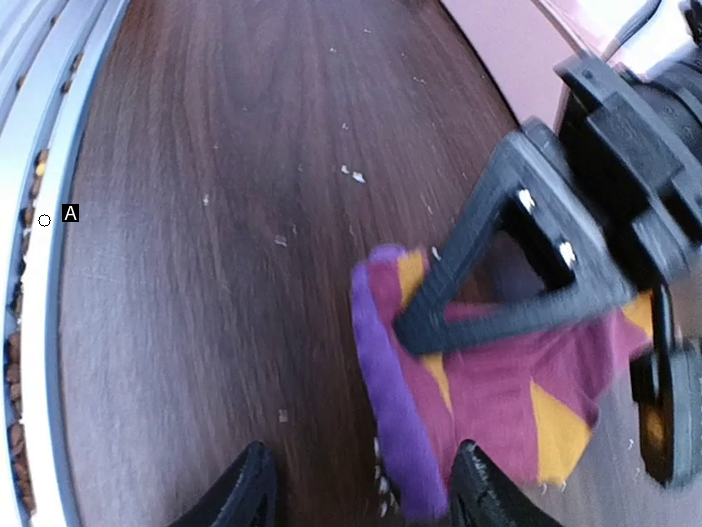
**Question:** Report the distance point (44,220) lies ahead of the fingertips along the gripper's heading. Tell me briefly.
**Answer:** About 3.9 cm.

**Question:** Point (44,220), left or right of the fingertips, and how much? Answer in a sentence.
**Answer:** I'd say 11.9 cm to the left.

